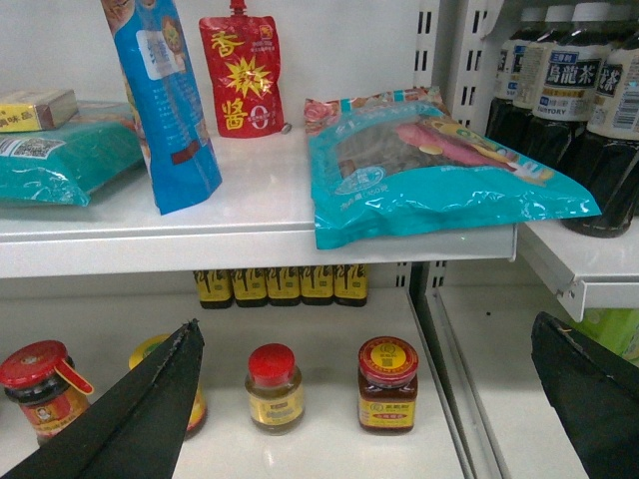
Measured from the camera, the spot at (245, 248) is 321 mm away.
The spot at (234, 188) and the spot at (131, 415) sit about 346 mm from each other.
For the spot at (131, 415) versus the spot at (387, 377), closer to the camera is the spot at (131, 415).
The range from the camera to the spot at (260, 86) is 550 mm.
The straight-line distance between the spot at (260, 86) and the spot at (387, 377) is 415 mm.
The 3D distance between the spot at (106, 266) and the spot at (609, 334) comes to 504 mm.
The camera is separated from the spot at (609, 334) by 434 mm.
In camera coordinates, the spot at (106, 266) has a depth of 321 mm.
